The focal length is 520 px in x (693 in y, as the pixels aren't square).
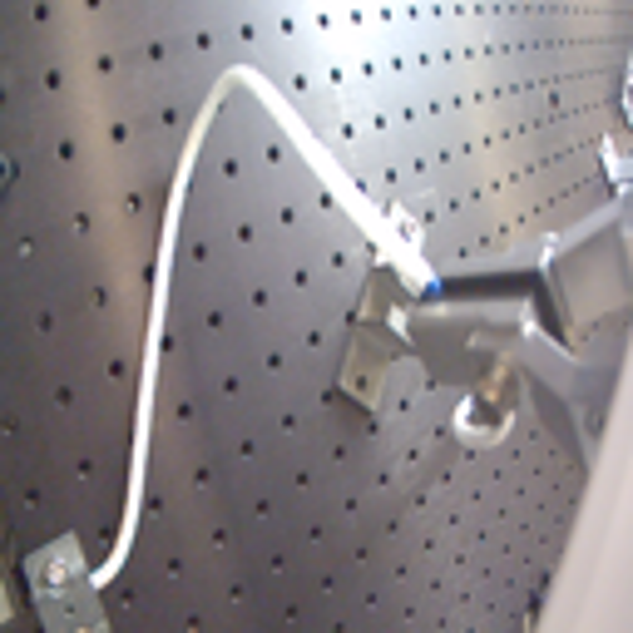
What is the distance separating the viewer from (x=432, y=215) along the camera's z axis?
0.318 meters

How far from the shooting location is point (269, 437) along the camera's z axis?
25.3 cm

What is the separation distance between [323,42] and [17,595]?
0.257 m

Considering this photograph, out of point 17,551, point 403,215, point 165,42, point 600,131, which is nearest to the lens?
point 17,551

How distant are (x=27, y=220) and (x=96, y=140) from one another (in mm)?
39

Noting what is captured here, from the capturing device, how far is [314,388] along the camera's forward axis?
0.268m

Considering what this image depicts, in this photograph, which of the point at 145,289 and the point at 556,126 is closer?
the point at 145,289

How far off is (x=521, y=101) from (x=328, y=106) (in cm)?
19.1

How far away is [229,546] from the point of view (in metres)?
0.240

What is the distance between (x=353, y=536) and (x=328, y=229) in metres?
0.128

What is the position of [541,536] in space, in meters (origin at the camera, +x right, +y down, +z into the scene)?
(0.184, 0.136, 0.395)

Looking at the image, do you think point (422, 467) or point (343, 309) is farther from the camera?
point (422, 467)

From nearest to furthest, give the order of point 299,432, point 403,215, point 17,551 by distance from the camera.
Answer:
1. point 17,551
2. point 299,432
3. point 403,215

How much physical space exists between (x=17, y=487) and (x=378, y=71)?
9.90 inches

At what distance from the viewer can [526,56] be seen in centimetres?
38.5

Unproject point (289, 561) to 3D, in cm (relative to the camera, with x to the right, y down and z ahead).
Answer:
(-1.7, 9.4, 25.9)

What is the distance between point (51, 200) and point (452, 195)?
239mm

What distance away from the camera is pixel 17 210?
0.186m

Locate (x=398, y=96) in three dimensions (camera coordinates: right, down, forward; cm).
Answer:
(4.7, -10.2, 30.2)

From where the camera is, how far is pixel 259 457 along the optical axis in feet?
0.818

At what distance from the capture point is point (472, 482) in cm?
34.0

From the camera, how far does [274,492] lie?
25.4cm

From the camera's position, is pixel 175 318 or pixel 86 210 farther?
pixel 175 318
